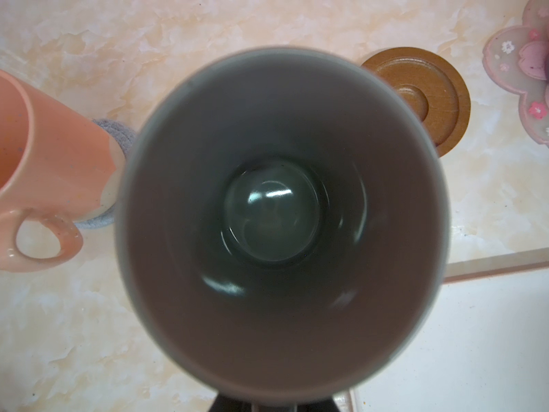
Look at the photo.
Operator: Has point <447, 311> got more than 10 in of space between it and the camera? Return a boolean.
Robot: false
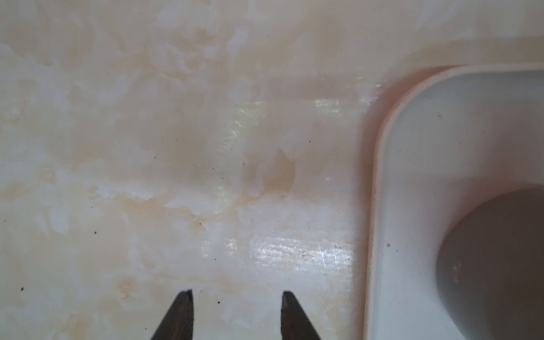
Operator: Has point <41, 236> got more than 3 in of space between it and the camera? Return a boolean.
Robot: true
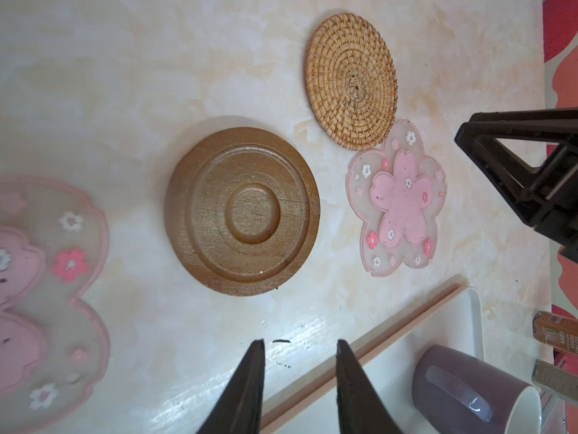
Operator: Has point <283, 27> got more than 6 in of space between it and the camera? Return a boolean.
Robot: true
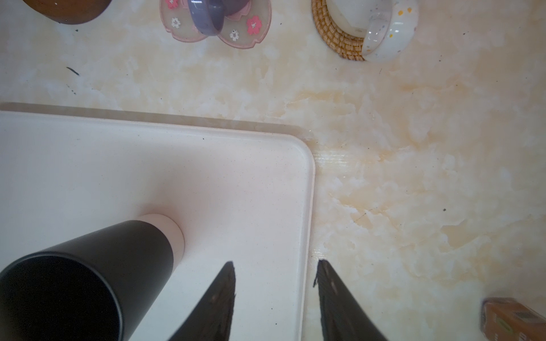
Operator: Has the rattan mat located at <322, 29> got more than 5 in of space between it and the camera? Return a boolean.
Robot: true
